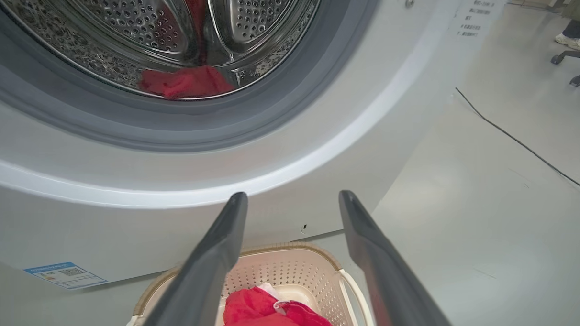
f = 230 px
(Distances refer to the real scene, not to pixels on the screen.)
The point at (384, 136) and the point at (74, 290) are 573mm apart.
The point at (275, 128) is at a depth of 252mm.
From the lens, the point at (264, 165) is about 288mm away.
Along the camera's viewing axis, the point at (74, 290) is 387mm out.
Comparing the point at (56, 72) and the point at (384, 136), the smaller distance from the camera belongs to the point at (56, 72).
